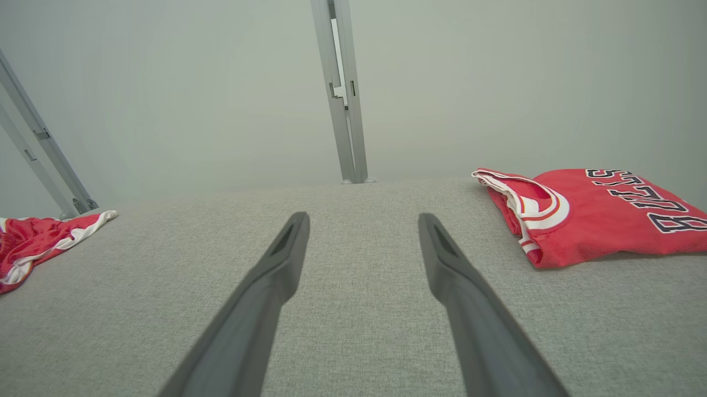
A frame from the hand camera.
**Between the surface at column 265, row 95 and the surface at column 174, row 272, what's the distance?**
It comes to 53.6 cm.

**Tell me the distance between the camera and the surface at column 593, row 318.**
Its depth is about 20.0 cm.

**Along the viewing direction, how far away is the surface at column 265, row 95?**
I'd estimate 71.0 cm.

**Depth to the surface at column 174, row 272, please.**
That's 30.8 cm.

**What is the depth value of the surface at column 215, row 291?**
The surface at column 215, row 291 sits about 27.4 cm away.

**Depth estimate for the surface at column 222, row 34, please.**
It's 65.1 cm away.

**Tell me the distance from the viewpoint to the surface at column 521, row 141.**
67.7 cm, roughly.

